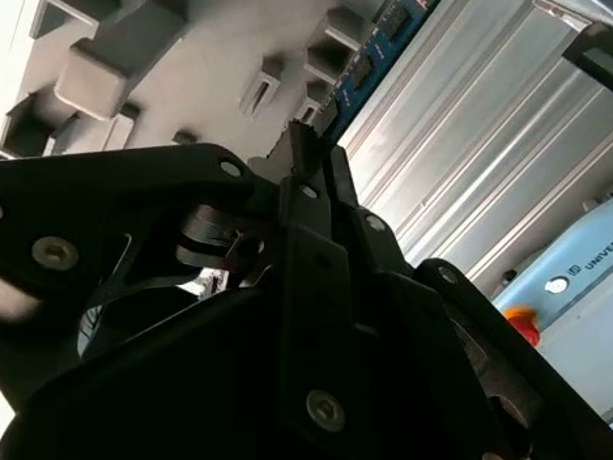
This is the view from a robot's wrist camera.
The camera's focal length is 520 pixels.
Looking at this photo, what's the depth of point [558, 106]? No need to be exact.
roughly 38 cm
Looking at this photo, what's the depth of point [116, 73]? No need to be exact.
roughly 22 cm
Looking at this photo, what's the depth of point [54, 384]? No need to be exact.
roughly 6 cm
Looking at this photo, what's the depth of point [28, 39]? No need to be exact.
roughly 35 cm
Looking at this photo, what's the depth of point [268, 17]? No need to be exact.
roughly 34 cm
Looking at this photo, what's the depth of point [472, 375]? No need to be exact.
roughly 9 cm
